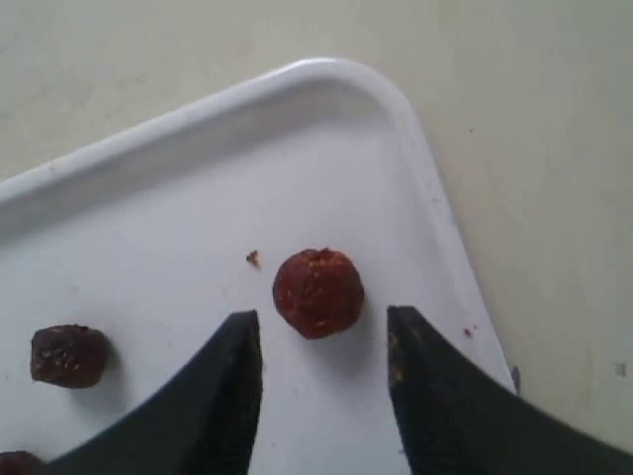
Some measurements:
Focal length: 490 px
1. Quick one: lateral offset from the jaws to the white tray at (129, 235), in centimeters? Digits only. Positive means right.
-6.7
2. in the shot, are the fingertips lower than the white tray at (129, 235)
yes
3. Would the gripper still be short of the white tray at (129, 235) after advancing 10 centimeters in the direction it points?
no
